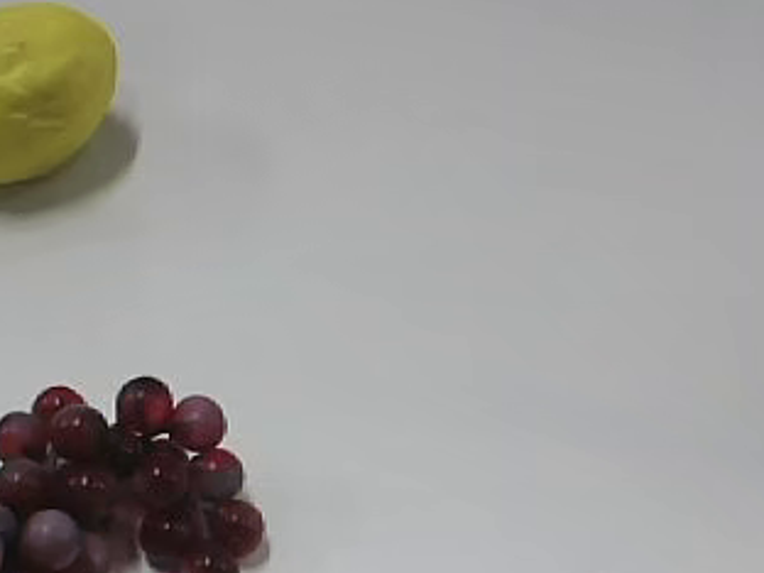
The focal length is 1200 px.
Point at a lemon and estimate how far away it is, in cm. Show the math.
Pixel: (13, 89)
Edges: (0, 11), (33, 176)
Size in the image = sqrt((33 - 0)^2 + (176 - 11)^2) = 168 px
Real size ≈ 6.1 cm
Distance from the camera = focal length * real size / size in the image = 1200 * 6.1 / 168 = 43.6 cm
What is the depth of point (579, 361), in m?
0.451
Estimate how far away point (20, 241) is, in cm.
46.2
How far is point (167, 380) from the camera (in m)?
0.428
